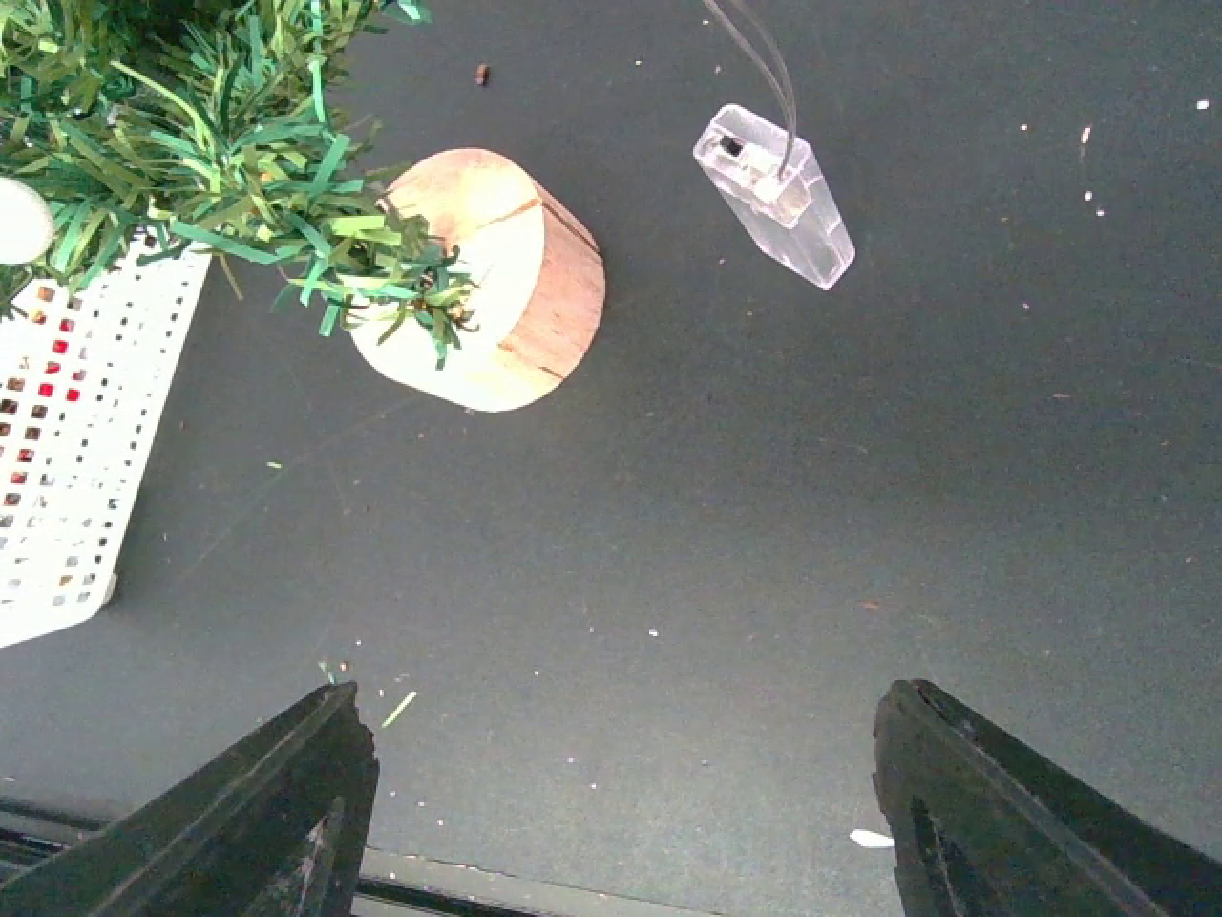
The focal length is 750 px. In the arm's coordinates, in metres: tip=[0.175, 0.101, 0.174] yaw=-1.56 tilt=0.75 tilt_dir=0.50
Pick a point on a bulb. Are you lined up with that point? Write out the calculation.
Bulb: at (27, 224)
Going straight down, the gripper lands at: (829, 651)
Gap right in the picture ≈ -0.108 m
Gap up in the picture ≈ 0.083 m
Picture right, in the arm's axes = (cos(yaw), sin(yaw)) = (cos(-1.56), sin(-1.56)) = (0.011, -1.000)
Picture up, in the arm's axes = (-sin(yaw), cos(yaw)) = (1.000, 0.011)
Move = gap right × picture right + gap up × picture up = -0.108 × (0.011, -1.000) + 0.083 × (1.000, 0.011) = (0.082, 0.109) m
Target = tip + move = (0.175, 0.101) + (0.082, 0.109) = (0.257, 0.210) m
Distance to move = √(0.082² + 0.109²) = 0.136 m
Lined up (within 0.02 m)? 0.136 ≥ 0.02, so no
